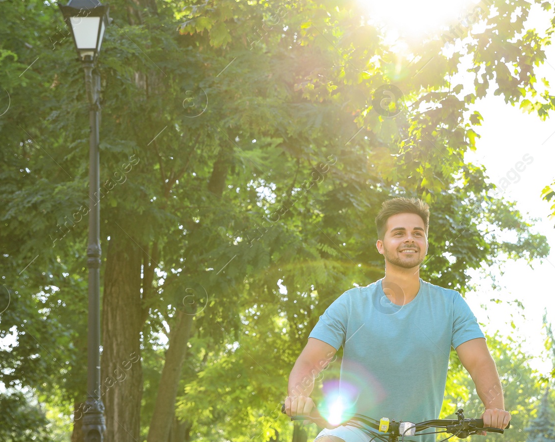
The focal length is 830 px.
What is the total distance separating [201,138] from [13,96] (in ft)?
10.1

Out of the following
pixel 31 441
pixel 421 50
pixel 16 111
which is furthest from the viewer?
pixel 31 441

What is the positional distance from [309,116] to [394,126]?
5086 millimetres

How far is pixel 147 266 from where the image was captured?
51.9 feet

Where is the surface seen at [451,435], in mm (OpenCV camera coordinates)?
(680, 837, 3251)

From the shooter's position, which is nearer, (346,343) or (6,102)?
(346,343)

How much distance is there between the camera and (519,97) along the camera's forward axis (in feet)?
27.8

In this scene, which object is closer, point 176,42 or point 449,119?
point 449,119

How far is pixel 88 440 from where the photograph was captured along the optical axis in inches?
365

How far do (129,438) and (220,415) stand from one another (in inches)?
462

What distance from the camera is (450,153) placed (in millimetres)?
8320

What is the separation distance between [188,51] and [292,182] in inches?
132

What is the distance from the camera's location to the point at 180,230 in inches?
572

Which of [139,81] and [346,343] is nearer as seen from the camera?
[346,343]

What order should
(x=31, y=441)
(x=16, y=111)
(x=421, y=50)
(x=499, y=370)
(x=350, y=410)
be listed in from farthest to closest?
(x=499, y=370), (x=31, y=441), (x=16, y=111), (x=421, y=50), (x=350, y=410)

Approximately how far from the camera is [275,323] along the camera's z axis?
68.1 feet

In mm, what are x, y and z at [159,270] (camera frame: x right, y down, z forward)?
(-2577, 1090, 18215)

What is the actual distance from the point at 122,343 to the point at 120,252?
155 cm

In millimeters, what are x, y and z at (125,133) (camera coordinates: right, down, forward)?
(-2478, -1423, 13491)

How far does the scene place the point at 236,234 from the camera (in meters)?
13.5

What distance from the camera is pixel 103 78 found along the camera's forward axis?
1313cm

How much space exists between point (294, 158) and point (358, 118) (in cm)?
672

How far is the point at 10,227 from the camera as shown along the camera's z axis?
12709 millimetres
